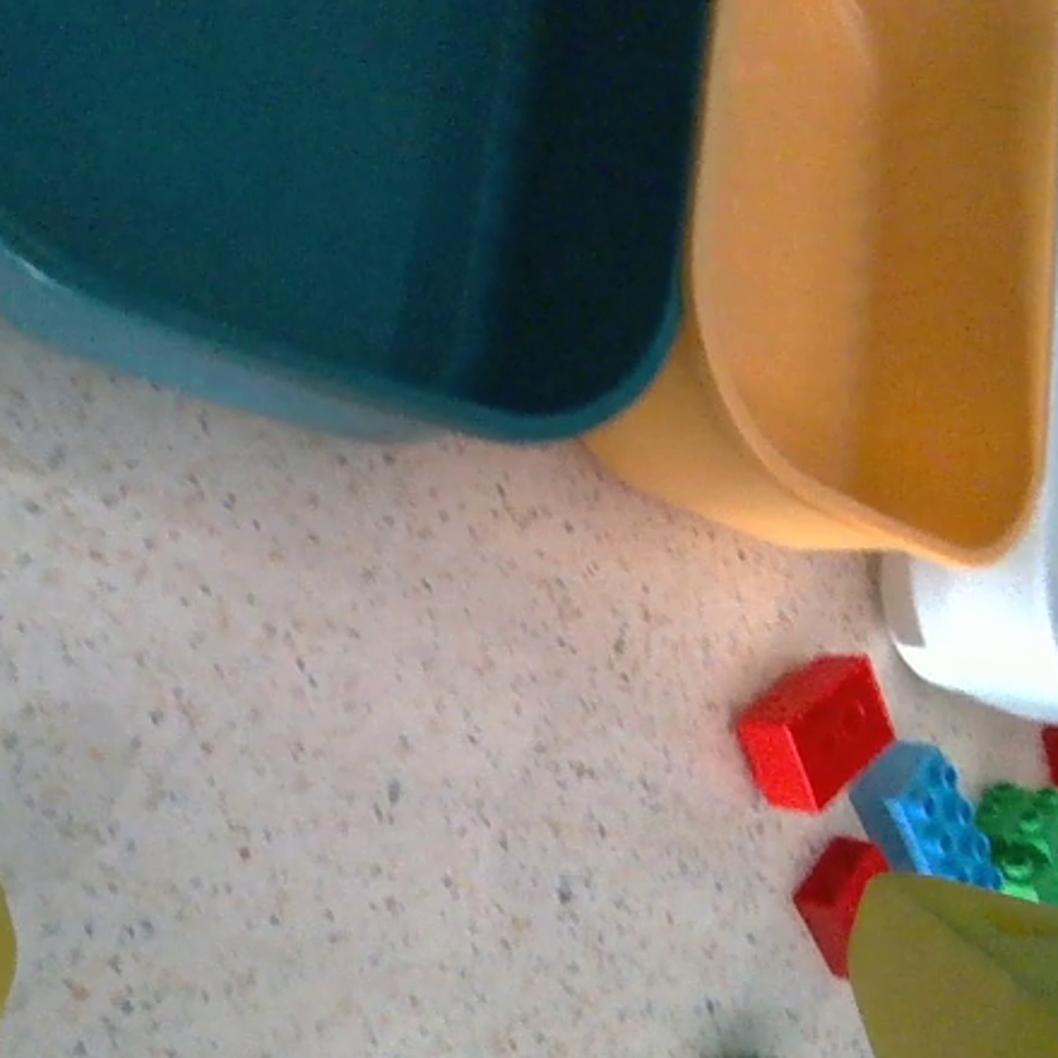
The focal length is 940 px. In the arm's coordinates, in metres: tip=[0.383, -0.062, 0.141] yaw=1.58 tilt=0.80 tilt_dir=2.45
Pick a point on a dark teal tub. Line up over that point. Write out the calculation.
Dark teal tub: pixel (359, 217)
Going straight down, the gripper lands at: (103, 787)
Gap right in the image ≈ 0.056 m
Gap up in the image ≈ 0.140 m
Image right, in the arm's axes = (cos(yaw), sin(yaw)) = (cos(1.58), sin(1.58)) = (-0.009, 1.000)
Image up, in the arm's axes = (-sin(yaw), cos(yaw)) = (-1.000, -0.009)
Move = gap right · image right + gap up · image up = 0.056 · (-0.009, 1.000) + 0.140 · (-1.000, -0.009) = (-0.141, 0.055) m
Target = tip + move = (0.383, -0.062) + (-0.141, 0.055) = (0.242, -0.007) m
Length of the move = √((-0.141)² + 0.055²) = 0.151 m
Lined up to begin with (within 0.02 m)? 0.151 ≥ 0.02, so no
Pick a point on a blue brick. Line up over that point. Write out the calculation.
Blue brick: pixel (914, 816)
Going straight down, the gripper lands at: (103, 787)
Gap right in the image ≈ 0.265 m
Gap up in the image ≈ -0.023 m
Image right, in the arm's axes = (cos(yaw), sin(yaw)) = (cos(1.58), sin(1.58)) = (-0.009, 1.000)
Image up, in the arm's axes = (-sin(yaw), cos(yaw)) = (-1.000, -0.009)
Move = gap right · image right + gap up · image up = 0.265 · (-0.009, 1.000) + (-0.023) · (-1.000, -0.009) = (0.021, 0.265) m
Target = tip + move = (0.383, -0.062) + (0.021, 0.265) = (0.404, 0.203) m
Length of the move = √(0.021² + 0.265²) = 0.266 m
Lined up to begin with (within 0.02 m)? 0.266 ≥ 0.02, so no
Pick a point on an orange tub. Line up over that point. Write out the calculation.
Orange tub: pixel (845, 397)
Going straight down, the gripper lands at: (103, 787)
Gap right in the image ≈ 0.249 m
Gap up in the image ≈ 0.123 m
Image right, in the arm's axes = (cos(yaw), sin(yaw)) = (cos(1.58), sin(1.58)) = (-0.009, 1.000)
Image up, in the arm's axes = (-sin(yaw), cos(yaw)) = (-1.000, -0.009)
Move = gap right · image right + gap up · image up = 0.249 · (-0.009, 1.000) + 0.123 · (-1.000, -0.009) = (-0.125, 0.248) m
Target = tip + move = (0.383, -0.062) + (-0.125, 0.248) = (0.258, 0.186) m
Length of the move = √((-0.125)² + 0.248²) = 0.278 m
Lined up to begin with (within 0.02 m)? 0.278 ≥ 0.02, so no
